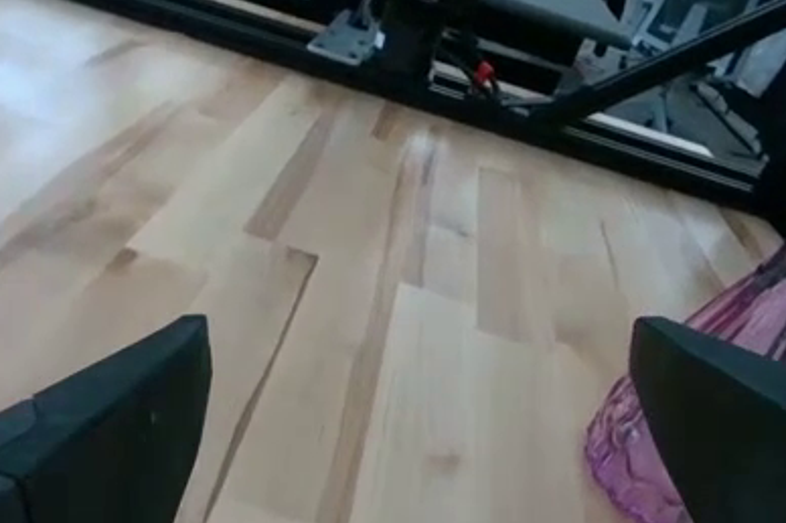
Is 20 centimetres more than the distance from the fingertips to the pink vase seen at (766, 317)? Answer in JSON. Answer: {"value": true}
